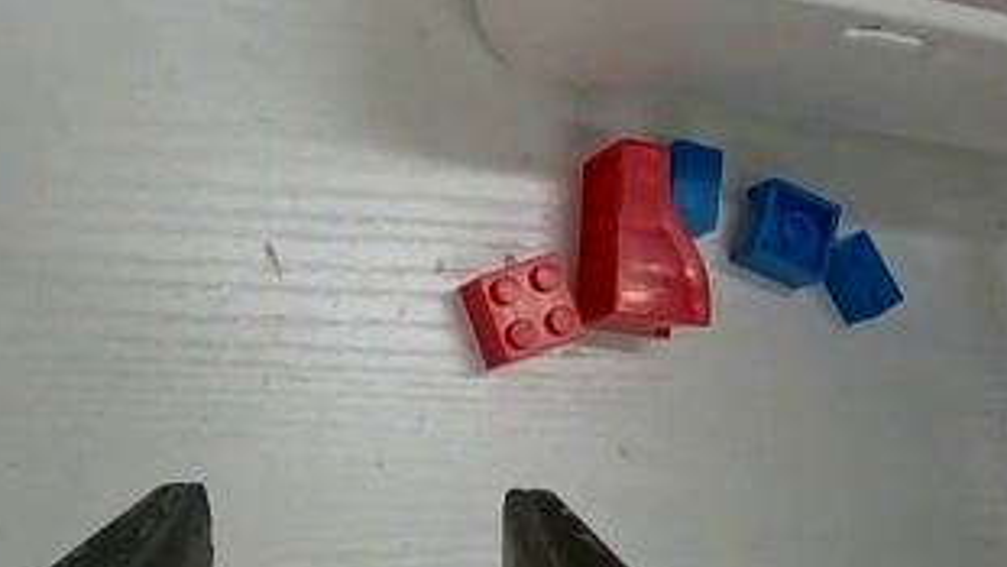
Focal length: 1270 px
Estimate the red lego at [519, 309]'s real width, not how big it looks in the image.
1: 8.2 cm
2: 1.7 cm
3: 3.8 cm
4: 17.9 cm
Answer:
2
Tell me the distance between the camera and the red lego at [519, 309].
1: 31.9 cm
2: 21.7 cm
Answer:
2
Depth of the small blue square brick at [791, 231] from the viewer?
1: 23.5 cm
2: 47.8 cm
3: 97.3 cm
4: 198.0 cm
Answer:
1
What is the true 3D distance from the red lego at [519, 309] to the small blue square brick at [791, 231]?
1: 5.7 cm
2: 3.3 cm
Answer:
1
